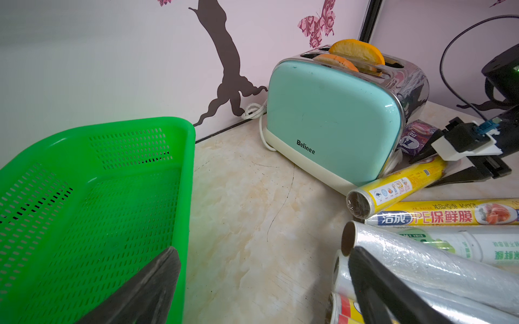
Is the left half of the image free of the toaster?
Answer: yes
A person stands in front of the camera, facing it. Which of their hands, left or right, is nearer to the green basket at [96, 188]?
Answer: right
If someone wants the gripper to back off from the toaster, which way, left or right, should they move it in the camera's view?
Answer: left
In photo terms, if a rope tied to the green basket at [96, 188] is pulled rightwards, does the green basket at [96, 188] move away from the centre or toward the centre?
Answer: toward the centre
